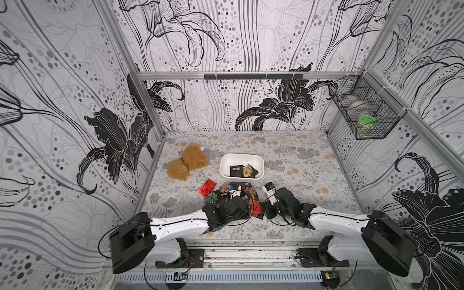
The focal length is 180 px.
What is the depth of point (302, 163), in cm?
106.9
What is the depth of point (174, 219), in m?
0.506
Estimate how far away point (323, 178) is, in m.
1.006
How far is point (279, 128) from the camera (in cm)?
125.4
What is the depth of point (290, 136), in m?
1.218
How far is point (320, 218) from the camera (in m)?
0.572
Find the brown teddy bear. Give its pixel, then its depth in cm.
(194, 157), 97.1 cm
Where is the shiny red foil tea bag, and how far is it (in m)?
(206, 188), 0.943 m
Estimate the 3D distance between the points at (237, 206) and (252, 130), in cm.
73.8
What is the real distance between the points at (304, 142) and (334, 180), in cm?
30.1
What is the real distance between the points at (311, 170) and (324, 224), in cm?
51.4
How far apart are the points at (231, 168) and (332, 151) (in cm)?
66.1
